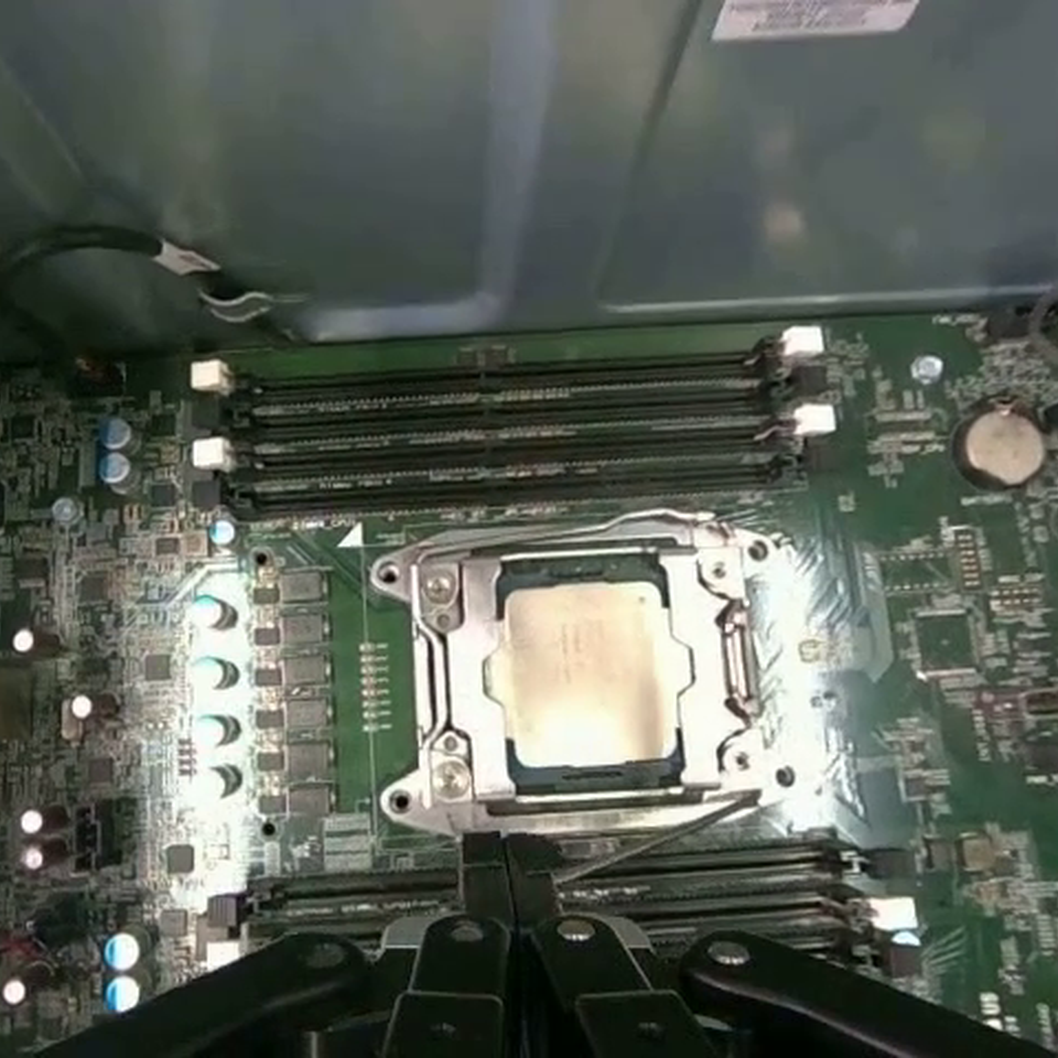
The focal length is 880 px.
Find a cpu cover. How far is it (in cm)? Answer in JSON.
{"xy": [437, 664], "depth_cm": 21.4}
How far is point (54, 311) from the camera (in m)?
0.20
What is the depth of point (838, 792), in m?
0.21
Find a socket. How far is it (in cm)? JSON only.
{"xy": [587, 532], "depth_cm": 22.2}
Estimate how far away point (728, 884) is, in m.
0.21
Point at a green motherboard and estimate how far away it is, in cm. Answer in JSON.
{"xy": [942, 640], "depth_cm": 22.0}
